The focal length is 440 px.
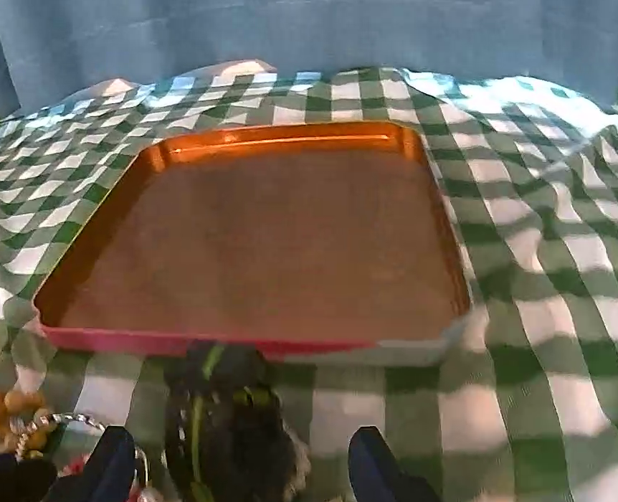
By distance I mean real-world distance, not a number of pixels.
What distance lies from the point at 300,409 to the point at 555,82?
51.4 cm

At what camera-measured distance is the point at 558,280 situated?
240 mm

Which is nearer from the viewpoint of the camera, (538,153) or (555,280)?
(555,280)

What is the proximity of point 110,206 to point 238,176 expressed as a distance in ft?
0.350

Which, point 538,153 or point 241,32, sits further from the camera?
point 241,32

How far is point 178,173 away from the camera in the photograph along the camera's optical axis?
1.244ft

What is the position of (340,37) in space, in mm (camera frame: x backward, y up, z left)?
(-483, 255, -45)

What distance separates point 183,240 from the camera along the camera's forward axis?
0.963 feet

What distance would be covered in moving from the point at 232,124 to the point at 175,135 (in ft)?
0.205

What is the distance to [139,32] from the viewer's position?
1.671 feet

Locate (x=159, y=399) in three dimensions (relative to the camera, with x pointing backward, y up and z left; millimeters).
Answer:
(-189, -69, 70)

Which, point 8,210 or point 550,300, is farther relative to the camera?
point 8,210

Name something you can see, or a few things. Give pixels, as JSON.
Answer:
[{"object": "dark green-striped bangle", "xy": [226, 444]}]

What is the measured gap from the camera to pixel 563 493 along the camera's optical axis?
13.7cm

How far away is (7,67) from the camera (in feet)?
1.753

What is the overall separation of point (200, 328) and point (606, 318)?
23.5cm

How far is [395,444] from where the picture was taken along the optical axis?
0.166 metres

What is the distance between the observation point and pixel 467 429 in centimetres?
16.9
